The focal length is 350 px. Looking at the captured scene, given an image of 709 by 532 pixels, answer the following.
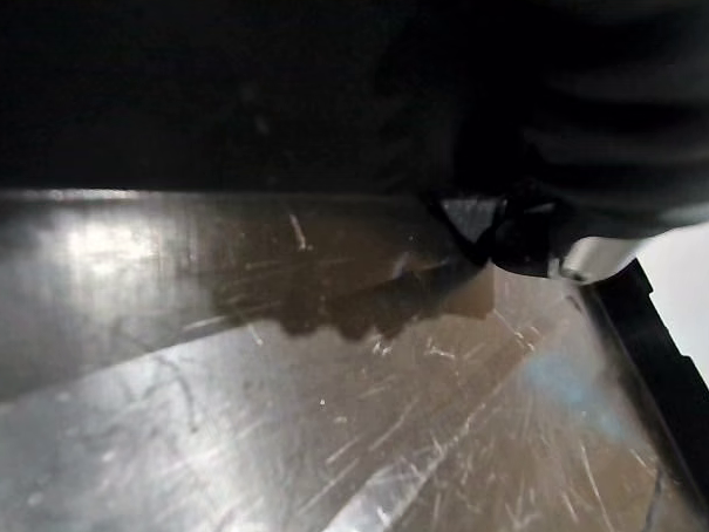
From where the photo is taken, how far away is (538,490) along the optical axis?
0.270ft

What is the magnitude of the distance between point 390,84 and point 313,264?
3.9cm

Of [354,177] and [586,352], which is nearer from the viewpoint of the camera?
[354,177]

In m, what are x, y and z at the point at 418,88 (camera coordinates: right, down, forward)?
(0.012, -0.032, 0.065)

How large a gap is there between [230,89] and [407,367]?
6.3cm

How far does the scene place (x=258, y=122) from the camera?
0.231 feet

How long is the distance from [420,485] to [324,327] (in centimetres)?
3.6

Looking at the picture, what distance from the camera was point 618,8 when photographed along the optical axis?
45 mm

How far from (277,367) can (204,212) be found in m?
0.031

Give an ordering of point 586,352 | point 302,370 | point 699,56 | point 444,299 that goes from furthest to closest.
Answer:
point 586,352 → point 444,299 → point 302,370 → point 699,56

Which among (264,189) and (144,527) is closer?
(144,527)

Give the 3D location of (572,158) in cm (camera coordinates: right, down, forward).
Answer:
(3.9, -1.9, 6.4)

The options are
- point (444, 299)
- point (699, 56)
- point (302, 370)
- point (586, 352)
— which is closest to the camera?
point (699, 56)

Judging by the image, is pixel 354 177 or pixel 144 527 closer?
pixel 144 527

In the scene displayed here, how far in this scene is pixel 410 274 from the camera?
8.8 centimetres

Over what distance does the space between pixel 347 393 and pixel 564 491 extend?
6.6 cm

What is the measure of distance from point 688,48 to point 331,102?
5.8 cm

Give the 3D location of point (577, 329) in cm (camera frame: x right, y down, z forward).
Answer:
(7.8, 2.2, 12.1)

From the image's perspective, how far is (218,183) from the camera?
0.069 meters

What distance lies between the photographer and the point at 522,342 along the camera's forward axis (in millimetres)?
101

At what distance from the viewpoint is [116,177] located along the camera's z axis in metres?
0.059

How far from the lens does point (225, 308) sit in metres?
0.061

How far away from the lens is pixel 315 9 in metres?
0.054
